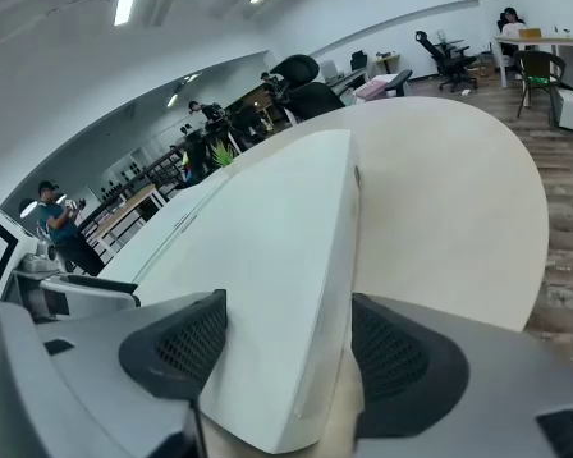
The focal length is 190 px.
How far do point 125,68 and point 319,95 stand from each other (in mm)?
3899

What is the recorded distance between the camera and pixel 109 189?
20.705ft

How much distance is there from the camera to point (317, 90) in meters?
0.720

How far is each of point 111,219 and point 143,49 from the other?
3.198 m

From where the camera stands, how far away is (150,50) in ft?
7.302

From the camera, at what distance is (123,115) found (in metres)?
4.437

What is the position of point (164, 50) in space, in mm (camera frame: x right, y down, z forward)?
(-2406, -3346, 2394)

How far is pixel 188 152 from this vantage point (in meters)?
2.459

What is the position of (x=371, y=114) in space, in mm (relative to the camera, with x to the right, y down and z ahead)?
(256, -333, 482)

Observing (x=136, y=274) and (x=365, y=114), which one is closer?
(x=136, y=274)

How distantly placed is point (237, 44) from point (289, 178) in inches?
219.23

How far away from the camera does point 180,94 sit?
5152mm

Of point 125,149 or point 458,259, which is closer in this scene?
point 458,259

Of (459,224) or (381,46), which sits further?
(381,46)

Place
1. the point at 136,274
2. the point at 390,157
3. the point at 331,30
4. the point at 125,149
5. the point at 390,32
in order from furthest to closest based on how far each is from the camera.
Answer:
the point at 125,149 → the point at 331,30 → the point at 390,32 → the point at 390,157 → the point at 136,274

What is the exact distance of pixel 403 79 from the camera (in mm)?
758

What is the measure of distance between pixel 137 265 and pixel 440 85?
423.7 centimetres

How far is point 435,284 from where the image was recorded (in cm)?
13.0

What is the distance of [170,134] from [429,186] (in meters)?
7.678

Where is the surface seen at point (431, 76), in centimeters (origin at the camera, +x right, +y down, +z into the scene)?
(322.4, -321.4, 280.7)

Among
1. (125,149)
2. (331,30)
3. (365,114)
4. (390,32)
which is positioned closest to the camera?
(365,114)

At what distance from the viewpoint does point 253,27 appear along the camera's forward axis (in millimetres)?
3468

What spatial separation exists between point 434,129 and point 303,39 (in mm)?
5603
